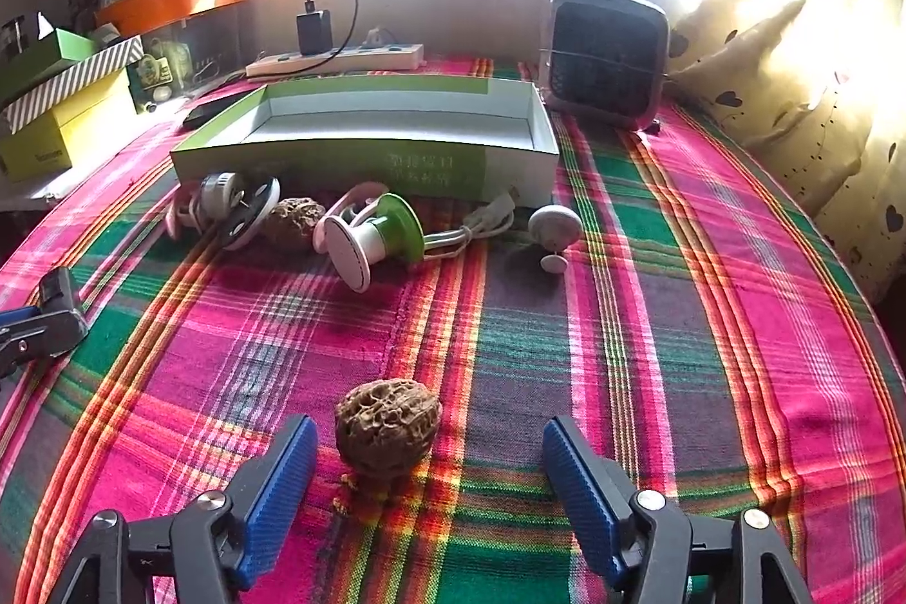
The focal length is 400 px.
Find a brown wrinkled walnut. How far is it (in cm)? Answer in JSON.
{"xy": [388, 425], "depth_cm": 10.1}
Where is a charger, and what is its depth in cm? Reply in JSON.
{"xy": [315, 33], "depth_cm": 43.0}
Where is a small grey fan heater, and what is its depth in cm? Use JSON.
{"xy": [607, 55], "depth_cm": 26.1}
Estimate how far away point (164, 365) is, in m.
0.140
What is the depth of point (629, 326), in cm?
15.3
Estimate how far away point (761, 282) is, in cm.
17.4
